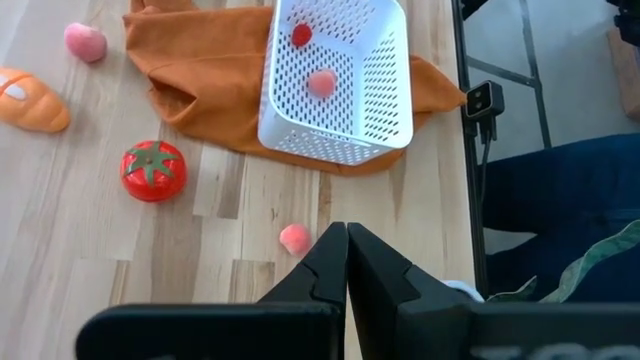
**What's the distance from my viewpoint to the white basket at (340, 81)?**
16.4 in.

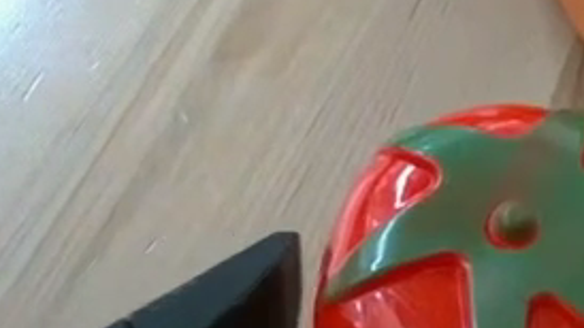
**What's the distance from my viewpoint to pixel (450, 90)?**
5.4 in.

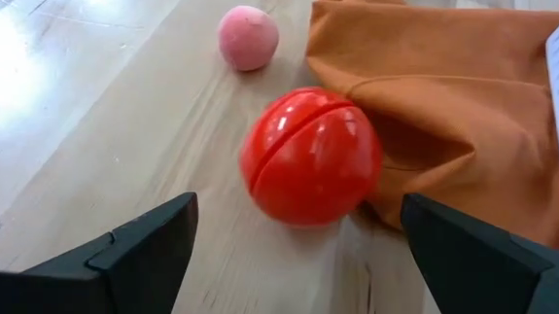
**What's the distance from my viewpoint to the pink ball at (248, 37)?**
6.4 in.

